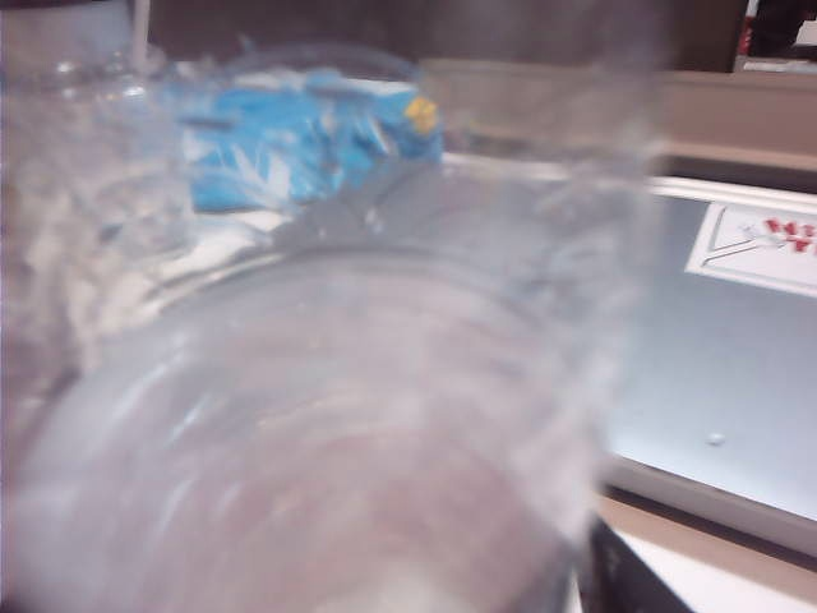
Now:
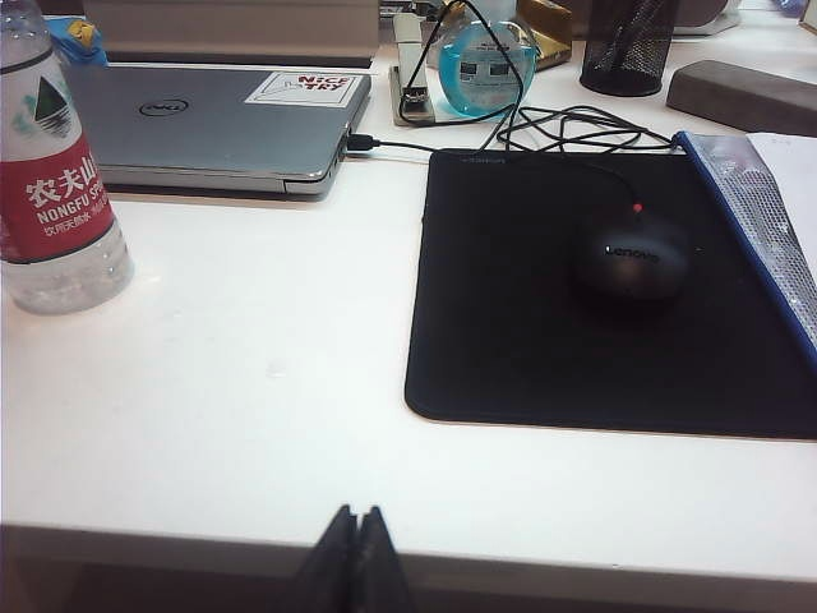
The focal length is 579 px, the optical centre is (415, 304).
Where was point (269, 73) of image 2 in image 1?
[709, 204]
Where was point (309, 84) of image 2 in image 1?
[795, 240]
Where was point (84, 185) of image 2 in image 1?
out of view
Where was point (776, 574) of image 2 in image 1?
out of view
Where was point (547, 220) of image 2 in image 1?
out of view
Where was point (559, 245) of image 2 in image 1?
out of view
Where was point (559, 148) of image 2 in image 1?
out of view
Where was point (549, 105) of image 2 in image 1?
out of view
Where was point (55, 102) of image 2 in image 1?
out of view
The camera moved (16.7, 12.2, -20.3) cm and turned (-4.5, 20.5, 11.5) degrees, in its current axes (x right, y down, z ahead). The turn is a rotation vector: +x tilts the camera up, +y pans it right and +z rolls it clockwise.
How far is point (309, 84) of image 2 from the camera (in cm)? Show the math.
Match in image 1: (795, 240)
Lens distortion: small
Without the rotation = (795, 240) rotated by (4.5, -20.5, -11.5) degrees = (530, 159)
Disparity in x = 530 - 309 = 221 px
Pixels from centre = 530 - 415 = 115 px
Depth = (focal length × move right - pixels from centre × move ahead) / disparity = (579 × 16.7 - 115 × (-20.3)) / 221 = (9669.3 - (-2334.5)) / 221 = 12003.8 / 221 = 54.3 cm
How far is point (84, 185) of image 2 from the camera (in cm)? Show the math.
Match in image 1: out of view, so can't triangulate
Estimated depth ≈ 29.3 cm
